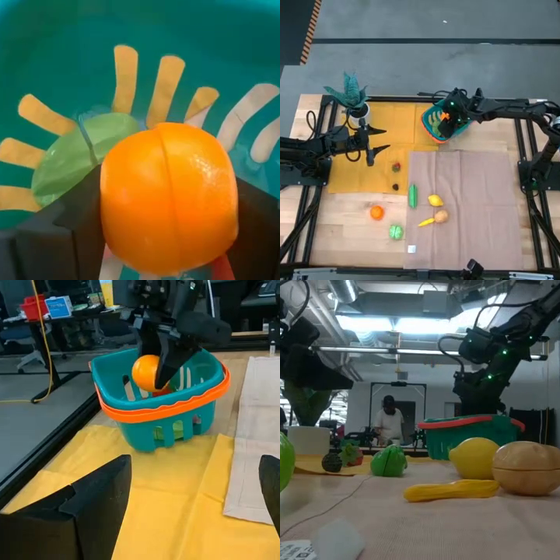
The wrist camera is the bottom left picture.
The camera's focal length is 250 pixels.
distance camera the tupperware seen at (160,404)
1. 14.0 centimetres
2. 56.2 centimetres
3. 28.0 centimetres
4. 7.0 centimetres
3.

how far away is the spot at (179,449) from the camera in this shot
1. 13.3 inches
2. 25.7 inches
1.

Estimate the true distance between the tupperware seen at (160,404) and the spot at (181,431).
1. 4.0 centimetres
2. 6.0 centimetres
2.

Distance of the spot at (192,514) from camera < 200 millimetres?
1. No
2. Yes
1.

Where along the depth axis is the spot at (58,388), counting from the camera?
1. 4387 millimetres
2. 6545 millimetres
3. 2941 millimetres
3.

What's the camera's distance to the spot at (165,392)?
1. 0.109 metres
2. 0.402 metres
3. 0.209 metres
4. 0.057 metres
2.

